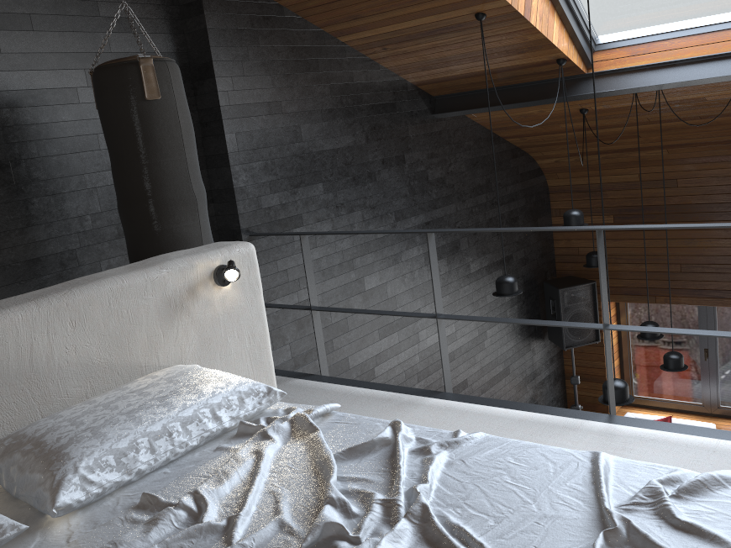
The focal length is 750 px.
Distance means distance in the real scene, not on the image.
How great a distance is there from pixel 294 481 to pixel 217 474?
22cm

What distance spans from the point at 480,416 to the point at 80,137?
2611mm

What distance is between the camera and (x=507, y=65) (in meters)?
5.63

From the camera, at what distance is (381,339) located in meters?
5.97

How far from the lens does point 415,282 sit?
6.33 m

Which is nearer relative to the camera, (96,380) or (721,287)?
(96,380)

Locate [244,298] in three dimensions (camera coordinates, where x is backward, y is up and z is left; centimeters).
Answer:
(-300, -10, 48)

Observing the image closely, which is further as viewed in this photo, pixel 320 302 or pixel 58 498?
pixel 320 302

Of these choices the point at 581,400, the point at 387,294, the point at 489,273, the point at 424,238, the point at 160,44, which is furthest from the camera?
the point at 581,400

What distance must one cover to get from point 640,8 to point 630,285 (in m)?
3.59

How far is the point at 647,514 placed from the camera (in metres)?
1.57

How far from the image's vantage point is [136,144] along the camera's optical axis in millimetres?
3492

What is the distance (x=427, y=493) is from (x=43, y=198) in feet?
9.77

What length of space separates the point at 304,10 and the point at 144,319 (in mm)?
3126

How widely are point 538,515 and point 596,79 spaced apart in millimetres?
4676

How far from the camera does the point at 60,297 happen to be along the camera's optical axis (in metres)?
2.41

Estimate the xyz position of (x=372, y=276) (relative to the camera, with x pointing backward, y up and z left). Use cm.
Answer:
(-585, -2, -6)

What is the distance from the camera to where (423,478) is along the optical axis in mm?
1840

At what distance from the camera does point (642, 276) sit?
314 inches

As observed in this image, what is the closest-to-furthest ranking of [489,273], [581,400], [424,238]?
1. [424,238]
2. [489,273]
3. [581,400]

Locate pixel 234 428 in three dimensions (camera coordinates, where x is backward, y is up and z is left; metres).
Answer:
(-2.34, -0.48, 0.41)

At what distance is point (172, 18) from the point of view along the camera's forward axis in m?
4.58

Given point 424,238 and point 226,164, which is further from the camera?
point 424,238
